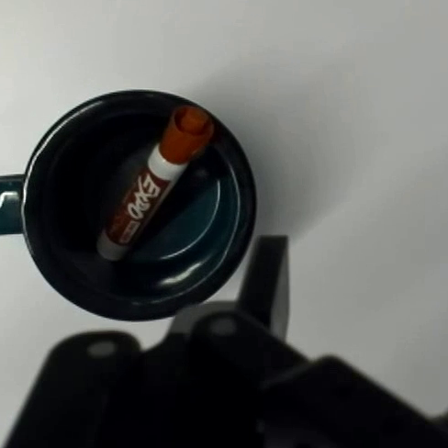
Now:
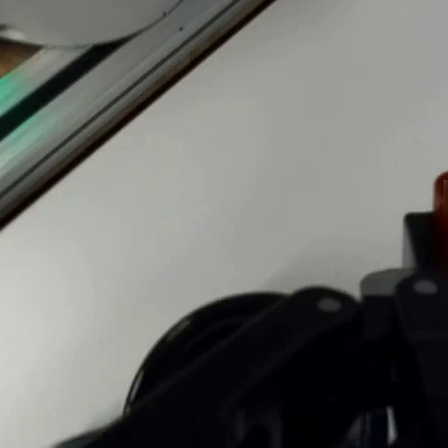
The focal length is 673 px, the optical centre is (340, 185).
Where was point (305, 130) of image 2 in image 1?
out of view
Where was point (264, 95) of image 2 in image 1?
out of view
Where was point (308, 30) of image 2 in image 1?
out of view
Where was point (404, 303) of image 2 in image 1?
on the gripper
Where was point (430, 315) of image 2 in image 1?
on the gripper
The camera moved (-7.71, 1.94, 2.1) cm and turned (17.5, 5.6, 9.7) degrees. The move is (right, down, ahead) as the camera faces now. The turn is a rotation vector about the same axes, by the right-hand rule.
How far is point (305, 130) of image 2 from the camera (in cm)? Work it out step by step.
Match in image 1: out of view, so can't triangulate
Estimated depth ≈ 39.2 cm
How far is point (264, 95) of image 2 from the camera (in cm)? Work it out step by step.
Match in image 1: out of view, so can't triangulate
Estimated depth ≈ 38.9 cm
